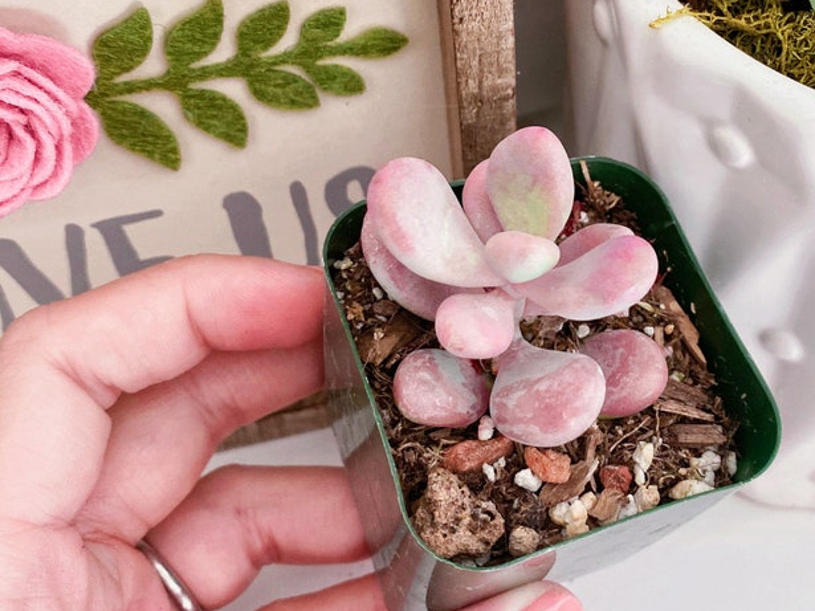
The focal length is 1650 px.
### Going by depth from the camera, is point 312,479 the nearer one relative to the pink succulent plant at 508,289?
No.

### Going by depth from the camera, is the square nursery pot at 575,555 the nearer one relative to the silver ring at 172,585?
Yes.

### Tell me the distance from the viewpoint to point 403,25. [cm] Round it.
30 cm.

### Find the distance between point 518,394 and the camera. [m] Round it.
0.25 m.

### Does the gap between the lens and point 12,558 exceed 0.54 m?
No.

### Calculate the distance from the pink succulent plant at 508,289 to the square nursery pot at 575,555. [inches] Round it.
2 in.

